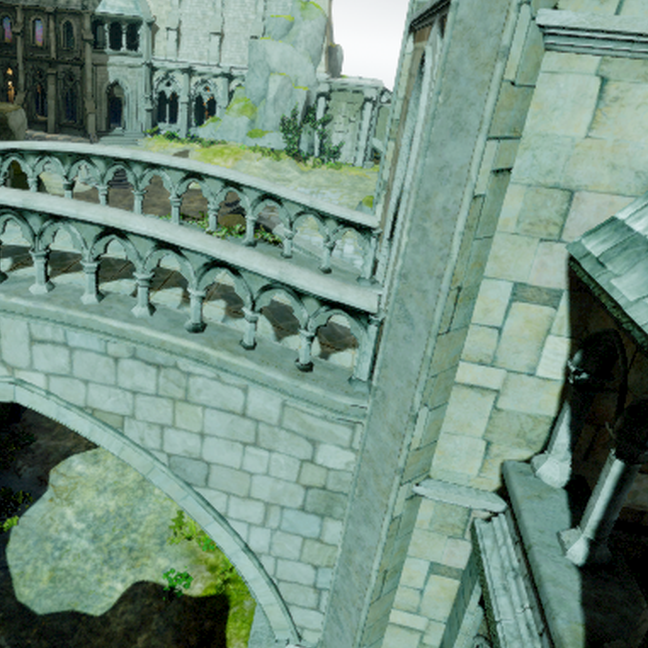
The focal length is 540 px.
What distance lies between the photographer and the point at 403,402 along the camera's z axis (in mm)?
5676

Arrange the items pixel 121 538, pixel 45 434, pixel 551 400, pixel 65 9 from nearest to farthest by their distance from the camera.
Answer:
1. pixel 551 400
2. pixel 121 538
3. pixel 45 434
4. pixel 65 9

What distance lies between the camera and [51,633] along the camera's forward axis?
9956 mm

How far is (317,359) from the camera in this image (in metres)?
6.82

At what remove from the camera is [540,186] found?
494cm

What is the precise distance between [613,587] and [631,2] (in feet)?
15.0

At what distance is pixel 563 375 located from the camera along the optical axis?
579 cm

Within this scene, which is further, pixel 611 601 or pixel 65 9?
pixel 65 9

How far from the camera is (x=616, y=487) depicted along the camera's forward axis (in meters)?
4.78

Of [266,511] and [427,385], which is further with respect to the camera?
[266,511]

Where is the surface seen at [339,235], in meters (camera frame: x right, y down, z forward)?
(0.22, -1.50, 8.99)

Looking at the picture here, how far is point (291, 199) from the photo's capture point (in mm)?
8605

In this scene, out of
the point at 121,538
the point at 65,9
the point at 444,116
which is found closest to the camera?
the point at 444,116

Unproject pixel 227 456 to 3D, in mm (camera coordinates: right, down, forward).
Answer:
(-1265, 1641, 7036)

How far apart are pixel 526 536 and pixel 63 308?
528cm

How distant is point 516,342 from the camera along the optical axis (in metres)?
5.67

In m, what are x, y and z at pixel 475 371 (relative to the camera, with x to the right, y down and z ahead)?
(1.48, 0.44, 5.85)

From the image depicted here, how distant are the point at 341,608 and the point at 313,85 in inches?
1488

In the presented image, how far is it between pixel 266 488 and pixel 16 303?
12.7ft

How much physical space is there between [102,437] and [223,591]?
5.14 metres

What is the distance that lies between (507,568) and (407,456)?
1402 mm

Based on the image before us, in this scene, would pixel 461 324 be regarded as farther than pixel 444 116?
Yes

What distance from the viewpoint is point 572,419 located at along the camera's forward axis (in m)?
5.65
